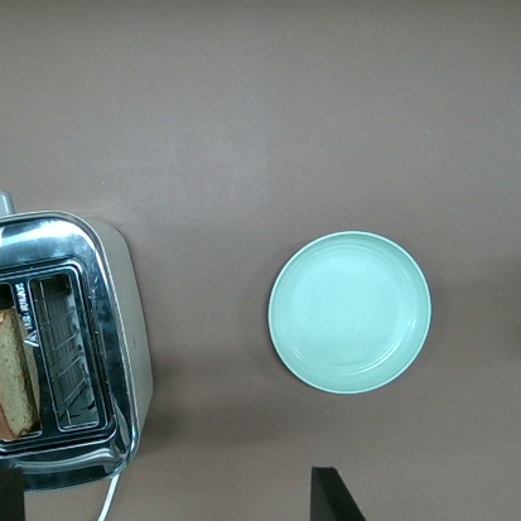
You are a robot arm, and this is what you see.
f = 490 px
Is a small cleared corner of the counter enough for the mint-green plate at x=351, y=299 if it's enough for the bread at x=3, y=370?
No

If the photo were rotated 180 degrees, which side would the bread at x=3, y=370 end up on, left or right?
Right

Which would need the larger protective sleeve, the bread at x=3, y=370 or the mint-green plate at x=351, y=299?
The mint-green plate

